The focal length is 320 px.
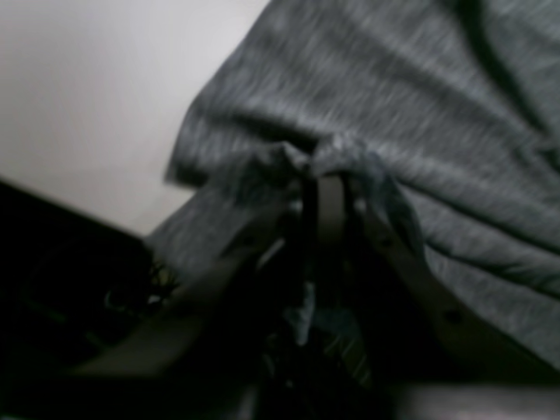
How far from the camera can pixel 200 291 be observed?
0.070 meters

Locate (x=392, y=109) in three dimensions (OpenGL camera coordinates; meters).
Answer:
(0.068, 0.060, -0.185)

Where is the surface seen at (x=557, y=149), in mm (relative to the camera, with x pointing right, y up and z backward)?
(200, 44, -206)

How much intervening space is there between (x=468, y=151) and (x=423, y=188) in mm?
47

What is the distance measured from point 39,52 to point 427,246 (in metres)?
0.215

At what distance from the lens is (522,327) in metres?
0.178

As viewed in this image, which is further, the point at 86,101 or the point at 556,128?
the point at 556,128

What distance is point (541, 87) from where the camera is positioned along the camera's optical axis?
213 millimetres

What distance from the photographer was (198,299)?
68 mm

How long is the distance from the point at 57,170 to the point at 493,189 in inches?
9.26

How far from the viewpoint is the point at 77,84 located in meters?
0.154

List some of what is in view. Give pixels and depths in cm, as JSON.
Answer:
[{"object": "cloth", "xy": [462, 117], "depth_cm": 19.4}]

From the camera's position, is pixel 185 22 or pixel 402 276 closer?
pixel 402 276

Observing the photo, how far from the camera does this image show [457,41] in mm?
203

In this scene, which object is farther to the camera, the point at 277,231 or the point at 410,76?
the point at 410,76

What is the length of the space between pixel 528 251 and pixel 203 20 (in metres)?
0.236

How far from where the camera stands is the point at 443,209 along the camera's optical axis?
0.180m

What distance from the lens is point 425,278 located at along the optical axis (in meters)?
0.069
